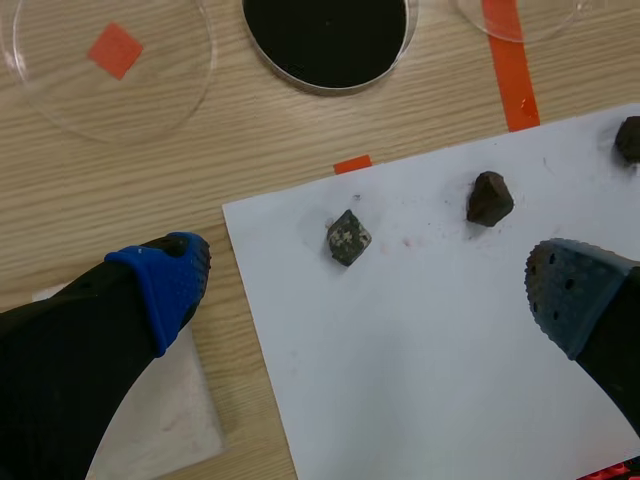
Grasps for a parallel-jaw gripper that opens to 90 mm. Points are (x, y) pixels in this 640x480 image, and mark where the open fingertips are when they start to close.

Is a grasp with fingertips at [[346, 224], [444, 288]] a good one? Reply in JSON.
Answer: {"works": false, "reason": "finger_hits_object"}

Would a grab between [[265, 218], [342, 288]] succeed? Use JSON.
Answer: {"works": false, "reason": "misses"}

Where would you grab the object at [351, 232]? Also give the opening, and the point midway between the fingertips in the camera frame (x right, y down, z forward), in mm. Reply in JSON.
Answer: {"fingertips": [[340, 284], [349, 189]], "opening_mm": 49, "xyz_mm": [11, -5, 202]}

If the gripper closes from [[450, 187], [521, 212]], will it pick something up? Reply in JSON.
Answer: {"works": true}

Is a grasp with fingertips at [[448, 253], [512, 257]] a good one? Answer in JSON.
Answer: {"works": false, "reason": "misses"}

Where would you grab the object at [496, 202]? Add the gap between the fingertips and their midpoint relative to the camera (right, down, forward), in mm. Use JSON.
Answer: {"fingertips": [[453, 196], [518, 204]], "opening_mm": 38, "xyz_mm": [88, -26, 213]}

